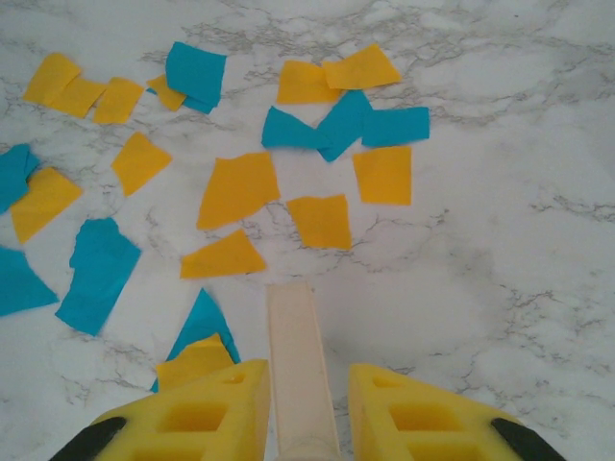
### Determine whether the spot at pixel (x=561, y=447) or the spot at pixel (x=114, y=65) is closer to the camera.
The spot at pixel (x=561, y=447)

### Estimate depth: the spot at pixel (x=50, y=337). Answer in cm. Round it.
About 29 cm

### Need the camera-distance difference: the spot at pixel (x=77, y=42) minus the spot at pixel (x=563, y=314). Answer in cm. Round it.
About 14 cm

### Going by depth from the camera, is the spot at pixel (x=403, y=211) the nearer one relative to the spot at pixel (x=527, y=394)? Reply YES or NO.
NO

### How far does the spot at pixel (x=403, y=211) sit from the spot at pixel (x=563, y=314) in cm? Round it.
About 13 cm

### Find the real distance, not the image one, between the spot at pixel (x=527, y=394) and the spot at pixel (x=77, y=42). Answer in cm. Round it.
About 53 cm

